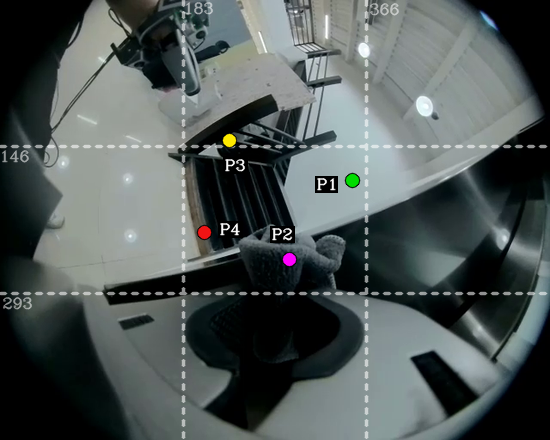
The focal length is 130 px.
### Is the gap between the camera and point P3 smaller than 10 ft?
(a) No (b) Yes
b

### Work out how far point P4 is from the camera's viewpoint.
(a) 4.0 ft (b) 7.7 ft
a

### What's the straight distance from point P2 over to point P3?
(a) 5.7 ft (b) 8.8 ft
a

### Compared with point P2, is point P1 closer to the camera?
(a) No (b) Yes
a

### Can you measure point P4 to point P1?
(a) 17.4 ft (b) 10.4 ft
b

